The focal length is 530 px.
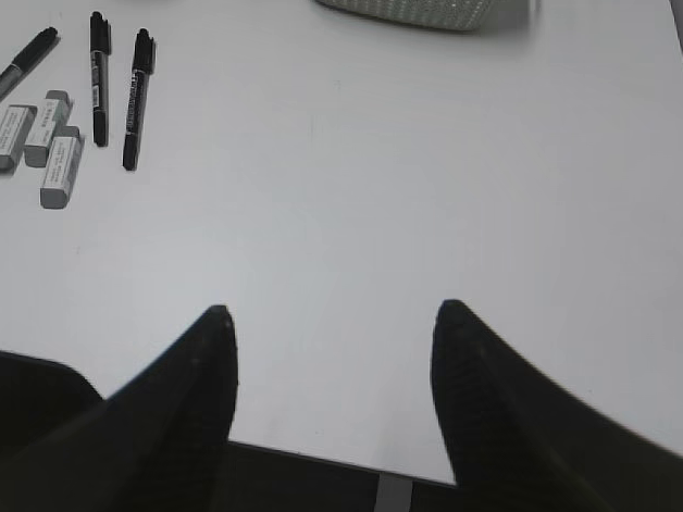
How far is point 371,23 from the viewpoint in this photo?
48.1 centimetres

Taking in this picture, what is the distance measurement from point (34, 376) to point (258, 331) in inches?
5.10

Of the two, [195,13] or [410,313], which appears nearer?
[410,313]

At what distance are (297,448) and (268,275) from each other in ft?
0.36

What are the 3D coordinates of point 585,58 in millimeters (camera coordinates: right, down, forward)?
(224, -182, 485)

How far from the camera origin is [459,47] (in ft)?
1.57

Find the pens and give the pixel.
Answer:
(98, 75)

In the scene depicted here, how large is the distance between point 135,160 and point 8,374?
0.533 ft

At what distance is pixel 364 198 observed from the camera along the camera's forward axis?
39.3 centimetres

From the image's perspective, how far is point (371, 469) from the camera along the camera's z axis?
1.019 feet

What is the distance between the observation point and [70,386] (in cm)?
31.4

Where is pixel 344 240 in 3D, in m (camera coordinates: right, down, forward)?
(0.002, -0.011, 0.374)

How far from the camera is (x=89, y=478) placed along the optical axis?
0.06 meters

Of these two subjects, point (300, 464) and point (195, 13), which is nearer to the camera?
point (300, 464)

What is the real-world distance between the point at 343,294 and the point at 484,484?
0.873 ft

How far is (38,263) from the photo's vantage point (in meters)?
0.35

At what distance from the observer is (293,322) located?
1.129 feet

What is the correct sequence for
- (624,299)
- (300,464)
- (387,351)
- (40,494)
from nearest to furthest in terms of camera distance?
(40,494) → (300,464) → (387,351) → (624,299)
